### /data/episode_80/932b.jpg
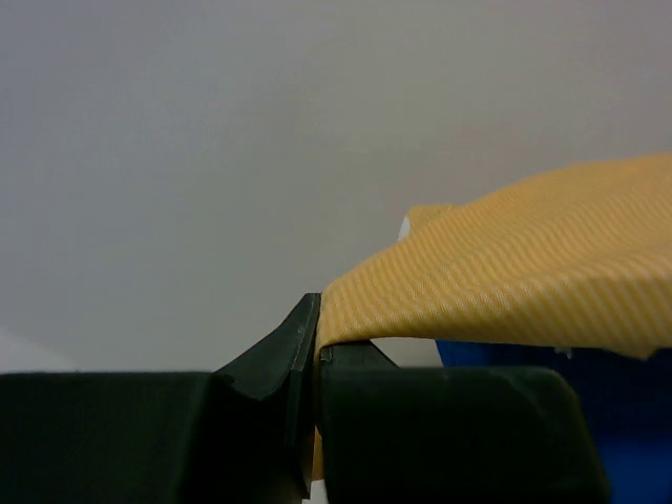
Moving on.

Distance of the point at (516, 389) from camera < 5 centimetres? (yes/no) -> Yes.
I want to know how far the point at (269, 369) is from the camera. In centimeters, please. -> 8 centimetres.
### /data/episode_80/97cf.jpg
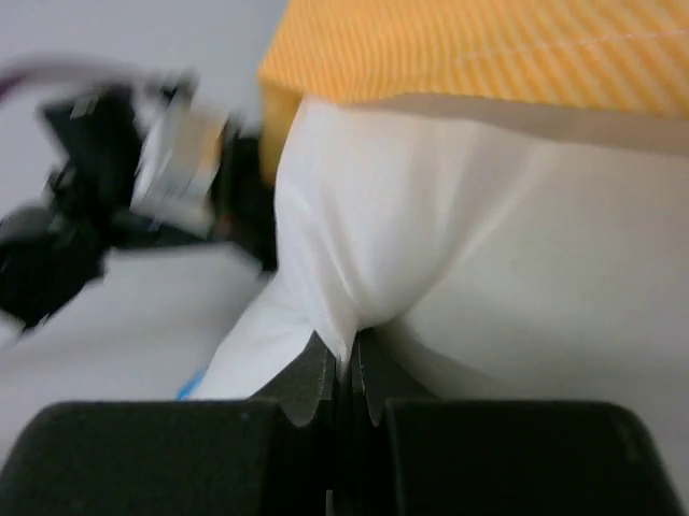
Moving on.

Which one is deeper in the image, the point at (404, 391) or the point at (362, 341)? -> The point at (362, 341).
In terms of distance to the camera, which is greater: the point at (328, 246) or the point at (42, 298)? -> The point at (42, 298).
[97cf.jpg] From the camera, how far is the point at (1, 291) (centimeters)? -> 26 centimetres.
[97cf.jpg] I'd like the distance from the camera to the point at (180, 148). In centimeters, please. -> 20 centimetres.
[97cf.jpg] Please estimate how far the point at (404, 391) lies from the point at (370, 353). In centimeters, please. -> 2 centimetres.
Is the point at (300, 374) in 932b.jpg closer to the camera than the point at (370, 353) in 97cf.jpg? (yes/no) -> Yes.
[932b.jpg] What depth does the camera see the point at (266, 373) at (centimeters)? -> 8 centimetres.
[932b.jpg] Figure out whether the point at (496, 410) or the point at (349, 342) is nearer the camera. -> The point at (496, 410).
